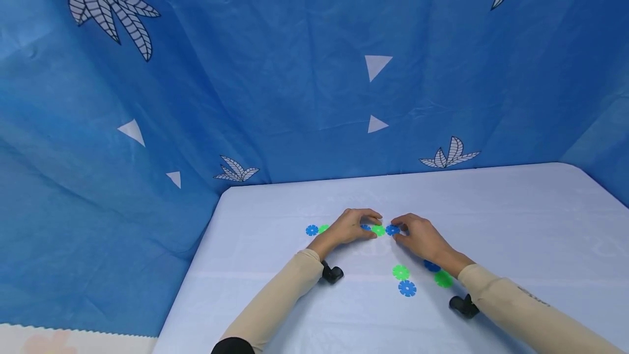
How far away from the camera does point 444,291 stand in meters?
0.439

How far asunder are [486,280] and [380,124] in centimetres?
37.9

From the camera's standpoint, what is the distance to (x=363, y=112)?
0.505 metres

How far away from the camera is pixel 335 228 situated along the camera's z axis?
1.587ft

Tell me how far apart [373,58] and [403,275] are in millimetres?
477

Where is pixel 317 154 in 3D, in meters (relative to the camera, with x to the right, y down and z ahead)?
(0.005, -0.066, 0.606)

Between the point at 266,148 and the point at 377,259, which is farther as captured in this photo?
the point at 266,148

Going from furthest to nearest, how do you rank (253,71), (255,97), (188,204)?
(188,204) → (255,97) → (253,71)

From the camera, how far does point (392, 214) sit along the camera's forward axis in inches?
22.59

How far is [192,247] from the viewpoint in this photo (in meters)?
0.585

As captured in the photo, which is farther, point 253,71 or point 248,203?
point 248,203

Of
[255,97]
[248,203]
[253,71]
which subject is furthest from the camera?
[248,203]

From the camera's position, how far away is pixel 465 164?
0.628m

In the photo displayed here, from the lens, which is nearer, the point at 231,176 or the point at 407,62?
the point at 407,62

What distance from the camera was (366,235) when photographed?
50.6cm

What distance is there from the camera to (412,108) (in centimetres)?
50.3

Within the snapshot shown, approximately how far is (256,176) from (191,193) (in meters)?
0.194

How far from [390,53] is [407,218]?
364 millimetres

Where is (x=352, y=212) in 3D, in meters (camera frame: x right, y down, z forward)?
(0.083, 0.087, 0.507)

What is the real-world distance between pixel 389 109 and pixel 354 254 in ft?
1.215

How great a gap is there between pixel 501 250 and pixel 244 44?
734 millimetres

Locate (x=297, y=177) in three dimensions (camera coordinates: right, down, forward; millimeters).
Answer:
(-54, 0, 698)

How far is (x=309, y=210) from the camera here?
623mm
